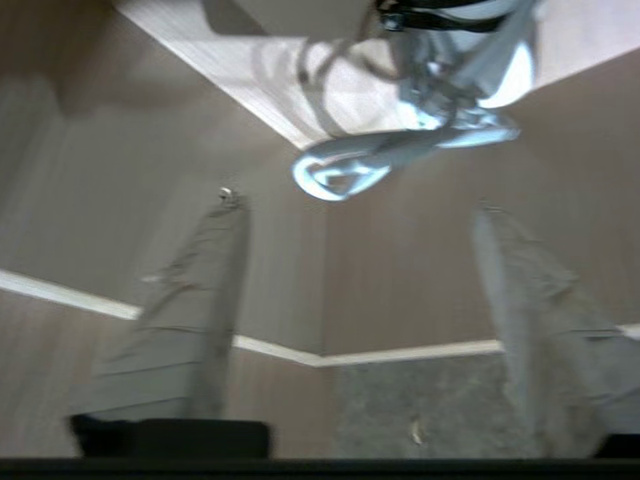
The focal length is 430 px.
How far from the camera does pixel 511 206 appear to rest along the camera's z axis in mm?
208

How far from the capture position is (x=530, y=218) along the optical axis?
200 mm

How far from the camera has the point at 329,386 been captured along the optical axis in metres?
0.243

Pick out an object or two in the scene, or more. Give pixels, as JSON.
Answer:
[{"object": "hair dryer", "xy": [465, 73]}]

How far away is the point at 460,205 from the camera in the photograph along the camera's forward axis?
8.68 inches

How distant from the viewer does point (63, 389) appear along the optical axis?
0.476 ft

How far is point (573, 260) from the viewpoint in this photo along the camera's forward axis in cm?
18.0

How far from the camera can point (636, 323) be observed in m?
0.157

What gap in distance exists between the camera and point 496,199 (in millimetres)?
214
